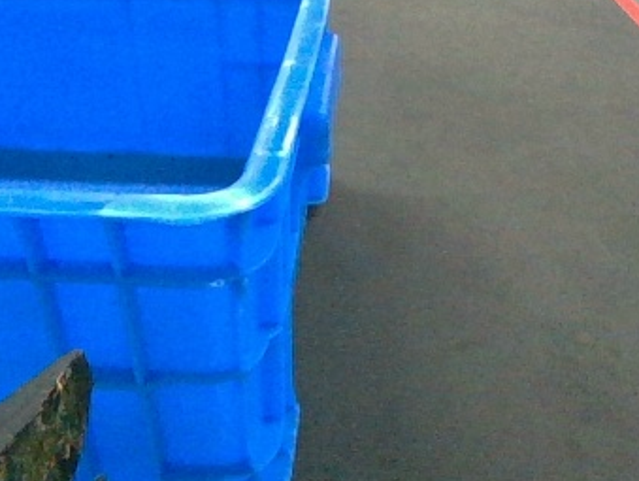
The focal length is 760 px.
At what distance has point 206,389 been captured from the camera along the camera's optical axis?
0.934 feet

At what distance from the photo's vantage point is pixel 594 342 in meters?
0.429

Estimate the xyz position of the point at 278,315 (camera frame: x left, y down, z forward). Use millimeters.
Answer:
(16, 29, 295)

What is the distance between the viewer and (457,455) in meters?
0.363

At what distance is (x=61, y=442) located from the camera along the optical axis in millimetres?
92

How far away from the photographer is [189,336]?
0.877ft

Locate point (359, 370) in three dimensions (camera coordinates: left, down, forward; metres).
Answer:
(-0.021, 0.069, 0.411)

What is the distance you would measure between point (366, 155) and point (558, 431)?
30.8 cm

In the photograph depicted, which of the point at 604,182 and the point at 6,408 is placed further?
the point at 604,182

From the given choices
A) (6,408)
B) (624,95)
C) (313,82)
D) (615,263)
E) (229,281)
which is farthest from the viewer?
(624,95)

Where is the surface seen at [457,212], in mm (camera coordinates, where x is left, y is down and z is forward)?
(-100, -21, 550)

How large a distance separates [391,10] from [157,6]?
522 millimetres

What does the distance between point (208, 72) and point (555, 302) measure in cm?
28.4

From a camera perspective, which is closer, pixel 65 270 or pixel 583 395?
pixel 65 270

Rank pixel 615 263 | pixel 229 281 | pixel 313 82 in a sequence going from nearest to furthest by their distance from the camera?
1. pixel 229 281
2. pixel 313 82
3. pixel 615 263

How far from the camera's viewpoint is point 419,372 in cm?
41.0

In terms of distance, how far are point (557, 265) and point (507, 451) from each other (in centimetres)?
16.8

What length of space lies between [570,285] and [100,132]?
1.164 ft

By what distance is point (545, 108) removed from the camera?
0.717 metres

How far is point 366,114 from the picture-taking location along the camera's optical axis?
70.1 centimetres

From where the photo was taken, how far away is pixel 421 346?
0.428 metres

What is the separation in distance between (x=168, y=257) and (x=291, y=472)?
0.146 meters

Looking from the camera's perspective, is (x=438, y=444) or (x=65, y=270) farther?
(x=438, y=444)
